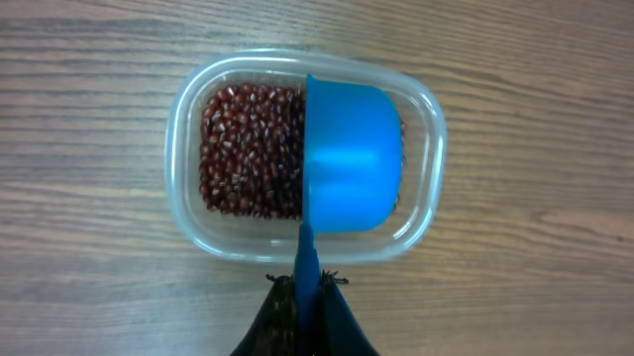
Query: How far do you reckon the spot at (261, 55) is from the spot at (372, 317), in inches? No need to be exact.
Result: 10 in
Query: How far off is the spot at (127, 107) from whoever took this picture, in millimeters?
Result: Somewhere near 221 mm.
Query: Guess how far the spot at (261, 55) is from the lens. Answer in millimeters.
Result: 165 mm.
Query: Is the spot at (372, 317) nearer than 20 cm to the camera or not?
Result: No
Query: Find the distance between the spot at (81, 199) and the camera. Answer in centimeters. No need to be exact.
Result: I'd say 23 cm.
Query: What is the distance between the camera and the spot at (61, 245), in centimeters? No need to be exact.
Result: The spot at (61, 245) sits about 23 cm away.
